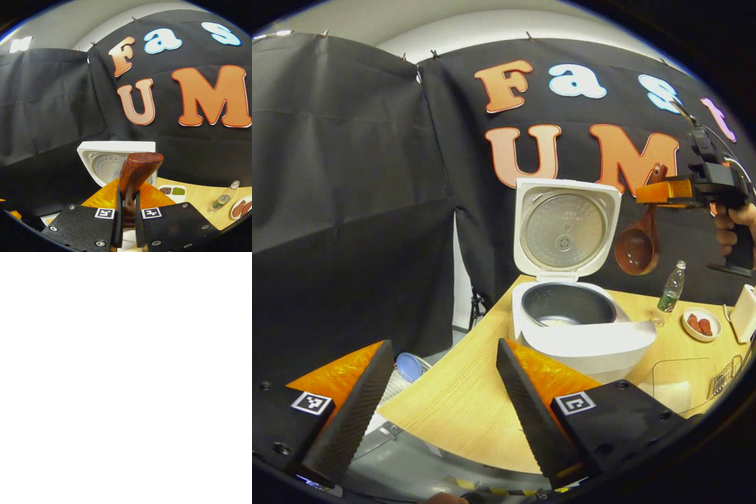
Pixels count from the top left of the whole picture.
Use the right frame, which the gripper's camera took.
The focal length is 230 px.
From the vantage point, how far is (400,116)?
69.8 centimetres

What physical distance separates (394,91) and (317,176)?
25.47 inches

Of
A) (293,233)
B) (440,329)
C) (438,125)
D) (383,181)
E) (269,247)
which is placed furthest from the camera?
(440,329)

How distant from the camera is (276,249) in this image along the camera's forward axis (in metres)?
0.297

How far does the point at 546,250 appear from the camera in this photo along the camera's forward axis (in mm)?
534

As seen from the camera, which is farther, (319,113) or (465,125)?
(465,125)

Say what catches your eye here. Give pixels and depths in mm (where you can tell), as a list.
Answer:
- small bottle (669,288)
- clear container (683,385)
- dark inner pot (567,304): 550 mm
- wire basket (725,378)
- wooden spoon (637,249)
- white rice cooker (588,343): 287 mm

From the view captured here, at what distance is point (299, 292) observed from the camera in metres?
0.368

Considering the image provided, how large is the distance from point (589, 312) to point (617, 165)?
0.588m

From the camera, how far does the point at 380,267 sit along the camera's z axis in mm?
654

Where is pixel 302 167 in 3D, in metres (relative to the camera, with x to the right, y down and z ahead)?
(-0.468, -0.252, 0.340)

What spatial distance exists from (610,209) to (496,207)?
0.682m

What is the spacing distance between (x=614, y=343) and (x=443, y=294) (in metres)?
1.027

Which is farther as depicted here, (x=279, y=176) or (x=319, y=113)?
(x=319, y=113)

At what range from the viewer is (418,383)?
1.194ft

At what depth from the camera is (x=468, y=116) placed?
2.985ft

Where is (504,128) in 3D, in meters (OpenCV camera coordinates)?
(0.041, -0.613, 0.857)

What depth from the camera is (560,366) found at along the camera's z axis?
110 millimetres
